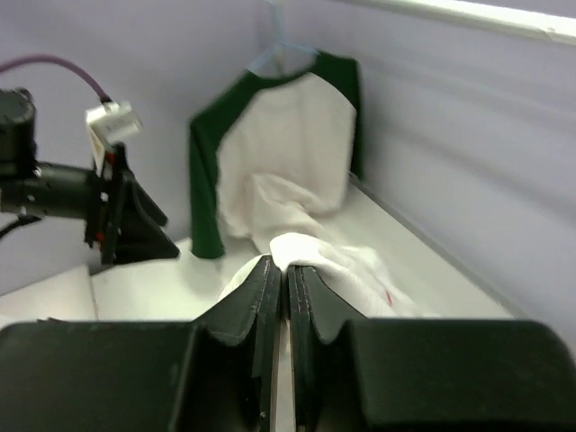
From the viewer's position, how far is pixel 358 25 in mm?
799

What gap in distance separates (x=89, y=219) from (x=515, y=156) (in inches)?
24.86

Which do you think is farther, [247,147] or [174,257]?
[247,147]

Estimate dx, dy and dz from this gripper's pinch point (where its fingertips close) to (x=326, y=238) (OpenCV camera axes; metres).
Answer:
(0.099, 0.035, 0.700)

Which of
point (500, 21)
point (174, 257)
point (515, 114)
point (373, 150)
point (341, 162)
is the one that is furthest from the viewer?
point (373, 150)

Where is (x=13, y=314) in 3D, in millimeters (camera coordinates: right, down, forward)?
(-556, 205, 719)

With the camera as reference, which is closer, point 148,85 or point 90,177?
point 90,177

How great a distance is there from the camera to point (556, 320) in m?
0.624

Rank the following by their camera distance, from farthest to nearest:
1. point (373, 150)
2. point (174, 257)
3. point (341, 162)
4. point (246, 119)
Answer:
point (373, 150) → point (341, 162) → point (246, 119) → point (174, 257)

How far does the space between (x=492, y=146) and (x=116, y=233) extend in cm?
60.9

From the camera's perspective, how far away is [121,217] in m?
0.348

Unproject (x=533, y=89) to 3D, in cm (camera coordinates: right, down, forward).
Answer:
(37.2, -18.7, 52.4)

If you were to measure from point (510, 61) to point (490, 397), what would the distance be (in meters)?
0.651

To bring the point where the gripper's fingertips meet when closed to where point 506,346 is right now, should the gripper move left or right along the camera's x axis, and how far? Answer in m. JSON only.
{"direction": "right", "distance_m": 0.020}

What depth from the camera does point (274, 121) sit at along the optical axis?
2.309 feet

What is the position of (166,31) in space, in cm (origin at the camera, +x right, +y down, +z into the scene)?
(-21.1, -32.9, 63.0)

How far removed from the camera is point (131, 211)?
0.351 metres

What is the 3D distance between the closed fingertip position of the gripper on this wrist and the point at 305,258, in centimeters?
2.2

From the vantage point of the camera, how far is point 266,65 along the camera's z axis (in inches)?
26.98

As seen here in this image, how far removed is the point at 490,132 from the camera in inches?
23.98

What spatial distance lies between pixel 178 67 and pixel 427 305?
67.2cm

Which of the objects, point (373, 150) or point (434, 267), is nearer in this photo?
point (434, 267)

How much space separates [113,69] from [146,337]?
0.710m

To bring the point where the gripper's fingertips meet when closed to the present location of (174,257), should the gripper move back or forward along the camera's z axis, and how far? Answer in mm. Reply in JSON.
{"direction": "forward", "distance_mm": 257}

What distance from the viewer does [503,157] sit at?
1.979ft

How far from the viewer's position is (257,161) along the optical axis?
746 mm

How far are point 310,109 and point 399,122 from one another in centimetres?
21.4
